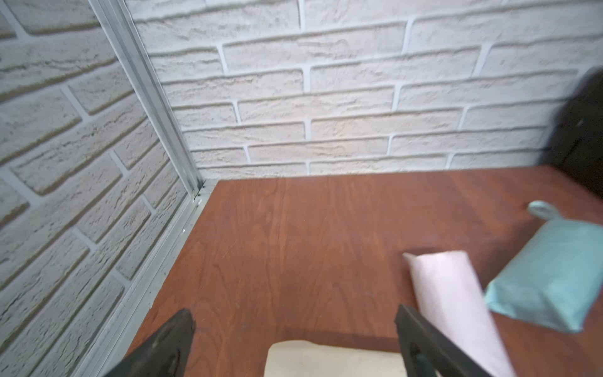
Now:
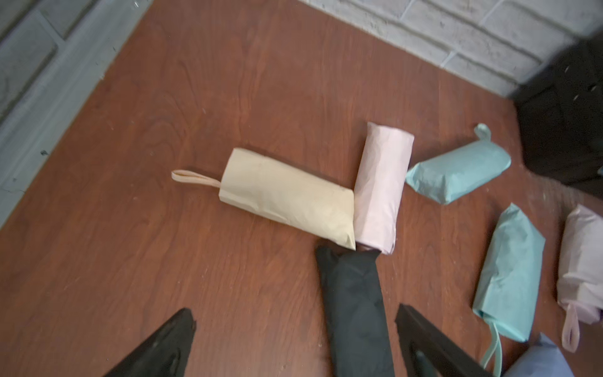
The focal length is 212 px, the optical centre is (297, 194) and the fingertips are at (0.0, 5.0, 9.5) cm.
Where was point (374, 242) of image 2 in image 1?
out of view
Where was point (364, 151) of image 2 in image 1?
[416, 292]
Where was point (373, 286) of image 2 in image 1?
out of view
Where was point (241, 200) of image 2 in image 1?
out of view
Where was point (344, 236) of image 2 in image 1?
out of view
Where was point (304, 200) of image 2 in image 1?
out of view
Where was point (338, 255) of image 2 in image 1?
out of view
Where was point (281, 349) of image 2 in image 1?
out of view
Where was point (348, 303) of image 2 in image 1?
out of view
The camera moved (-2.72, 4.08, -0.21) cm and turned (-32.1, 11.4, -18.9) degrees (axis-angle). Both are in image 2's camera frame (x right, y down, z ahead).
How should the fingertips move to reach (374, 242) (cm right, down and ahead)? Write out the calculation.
Match in image 1: out of view, so can't triangulate
Estimated depth ~ 26.0 cm
Right of the camera ~ 9.6 cm
Down from the camera ~ 5.5 cm
From the fingertips = (right, down, depth) - fingertips = (9.6, 5.5, 26.0) - (0.0, 5.0, 9.5) = (9.6, 0.5, 16.5) cm
Is that point where the fingertips would close? no
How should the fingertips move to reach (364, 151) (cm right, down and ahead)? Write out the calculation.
Match in image 1: (416, 292)
Lens distortion: small, but non-square pixels can throw off triangulation
Estimated depth ~ 31.0 cm
Right of the camera ~ 9.9 cm
Down from the camera ~ -5.8 cm
From the fingertips = (right, down, depth) - fingertips = (9.9, -5.8, 31.0) - (0.0, 5.0, 9.5) = (9.9, -10.8, 21.5) cm
Is that point where the fingertips would close? no
